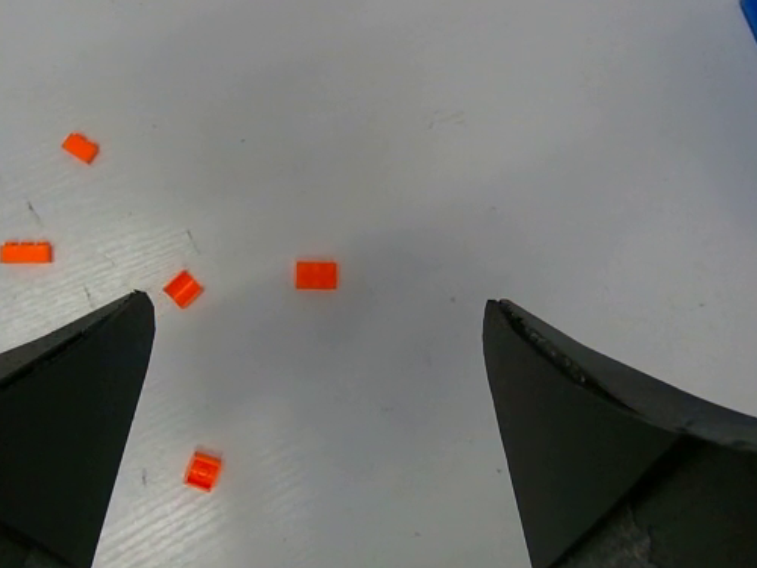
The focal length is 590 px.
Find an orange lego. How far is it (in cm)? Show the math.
Location: (14, 252)
Edge pixels: (0, 252), (52, 252)
Size in the image = 52 − 0 = 52 px
Real size ≈ 2.6 cm
Depth = focal length × real size ÷ size in the image = 590 × 2.6 ÷ 52 = 29.5 cm
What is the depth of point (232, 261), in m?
0.344
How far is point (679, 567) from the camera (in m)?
0.068
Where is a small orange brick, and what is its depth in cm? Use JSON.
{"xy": [185, 287], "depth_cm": 33.4}
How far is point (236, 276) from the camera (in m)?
0.344
